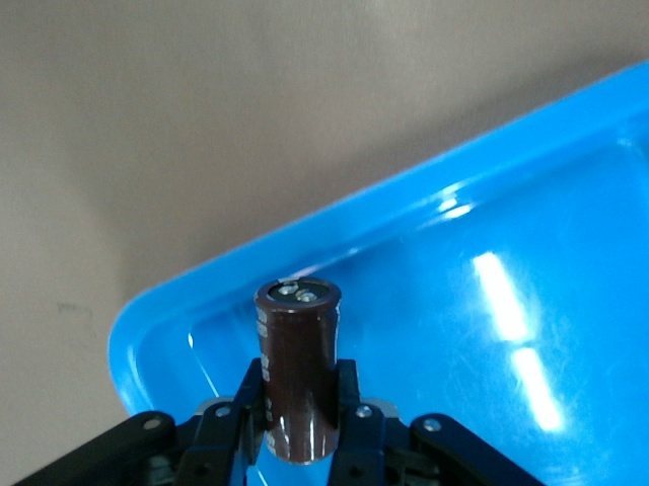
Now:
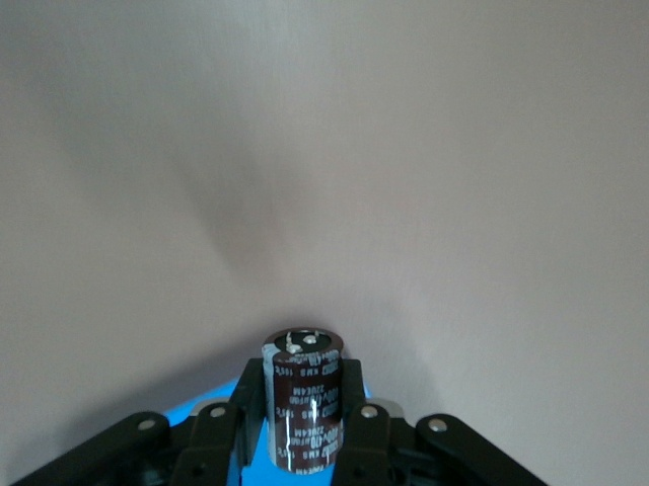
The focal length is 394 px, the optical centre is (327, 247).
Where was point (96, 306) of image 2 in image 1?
[261, 35]
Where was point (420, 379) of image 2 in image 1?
out of view
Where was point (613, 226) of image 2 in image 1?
out of view
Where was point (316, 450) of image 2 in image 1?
moved
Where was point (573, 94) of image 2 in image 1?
out of view
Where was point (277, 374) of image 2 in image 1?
moved
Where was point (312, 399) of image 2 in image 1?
moved
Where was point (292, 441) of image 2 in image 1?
moved
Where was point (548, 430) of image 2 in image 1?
out of view
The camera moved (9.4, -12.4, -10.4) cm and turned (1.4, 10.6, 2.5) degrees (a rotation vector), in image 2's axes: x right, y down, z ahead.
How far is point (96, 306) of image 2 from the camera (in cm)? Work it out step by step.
Same point in image 1: (261, 35)
Lens distortion: small
With the camera's turn undone = (261, 35) rotated by (-1.4, -10.6, -2.5) degrees = (175, 41)
Parallax in y = 41 - 306 = -265 px
Pixels from centre = 41 - 247 = -206 px
Depth = (focal length · move down - pixels from centre · move ahead) / parallax = (394 · (-12.4) - (-206) · (-10.4)) / (-265) = (-4885.6 - 2142.4) / (-265) = -7028 / (-265) = 26.5 cm
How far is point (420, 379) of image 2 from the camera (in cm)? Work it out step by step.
Same point in image 1: out of view, so can't triangulate
Depth by eye ≈ 28.4 cm
